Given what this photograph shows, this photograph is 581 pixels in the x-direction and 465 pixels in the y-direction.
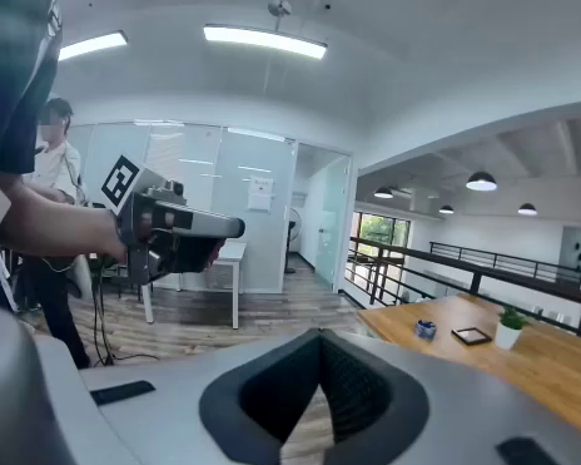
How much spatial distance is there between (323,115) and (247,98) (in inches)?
47.25

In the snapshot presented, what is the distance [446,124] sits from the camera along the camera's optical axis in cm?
132.3

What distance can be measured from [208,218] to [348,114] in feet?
11.267

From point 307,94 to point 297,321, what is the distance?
3.281 metres

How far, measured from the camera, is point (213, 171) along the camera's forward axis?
8.413 ft

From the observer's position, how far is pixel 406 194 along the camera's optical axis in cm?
509.7

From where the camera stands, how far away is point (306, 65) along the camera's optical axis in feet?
8.354

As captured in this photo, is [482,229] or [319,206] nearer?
[319,206]

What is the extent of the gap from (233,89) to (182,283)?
9.680ft

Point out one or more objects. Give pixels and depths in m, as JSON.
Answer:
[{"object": "roll", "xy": [425, 330], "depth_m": 0.559}]

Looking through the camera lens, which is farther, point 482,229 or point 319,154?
point 482,229

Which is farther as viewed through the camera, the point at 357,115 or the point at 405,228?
the point at 405,228

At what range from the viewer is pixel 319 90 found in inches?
105.97

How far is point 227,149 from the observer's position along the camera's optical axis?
2.569 meters

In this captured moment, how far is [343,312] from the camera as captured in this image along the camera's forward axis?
7.588 ft

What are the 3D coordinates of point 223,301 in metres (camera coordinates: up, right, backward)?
(-0.907, -0.911, -2.432)

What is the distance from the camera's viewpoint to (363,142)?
9.532 ft

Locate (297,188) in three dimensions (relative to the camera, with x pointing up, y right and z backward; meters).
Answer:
(1.313, 0.191, -5.633)
